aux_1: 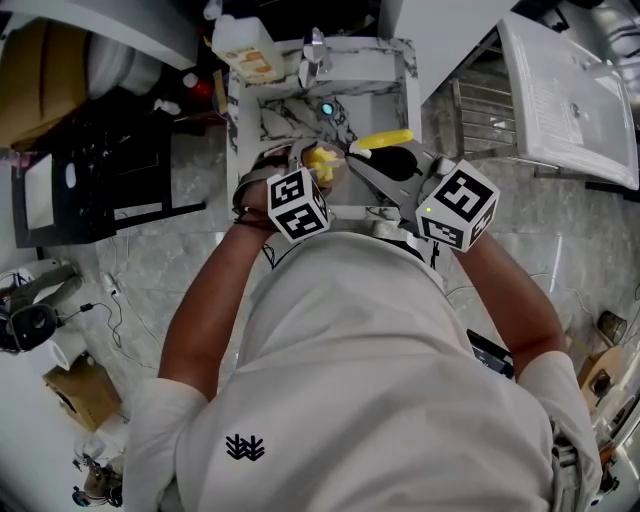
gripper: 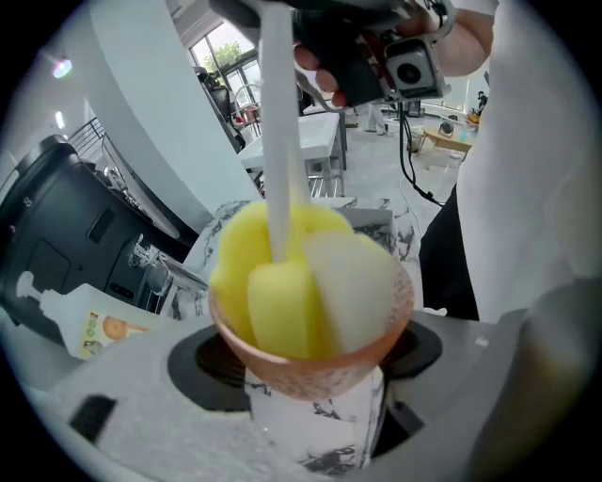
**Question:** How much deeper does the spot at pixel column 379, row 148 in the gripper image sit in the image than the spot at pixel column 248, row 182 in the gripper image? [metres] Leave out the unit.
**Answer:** 1.428

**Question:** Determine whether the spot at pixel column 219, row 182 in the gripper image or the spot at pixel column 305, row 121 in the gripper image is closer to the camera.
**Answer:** spot at pixel column 219, row 182 in the gripper image

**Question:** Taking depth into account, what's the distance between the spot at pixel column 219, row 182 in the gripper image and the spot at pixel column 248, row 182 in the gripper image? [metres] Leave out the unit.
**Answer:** 0.132

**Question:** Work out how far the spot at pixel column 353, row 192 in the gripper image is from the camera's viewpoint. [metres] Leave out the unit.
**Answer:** 1.443

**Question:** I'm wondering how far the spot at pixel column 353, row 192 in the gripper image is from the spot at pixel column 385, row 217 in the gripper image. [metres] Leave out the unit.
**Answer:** 1.342

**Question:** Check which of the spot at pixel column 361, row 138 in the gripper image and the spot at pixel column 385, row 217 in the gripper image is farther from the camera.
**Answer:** spot at pixel column 361, row 138 in the gripper image

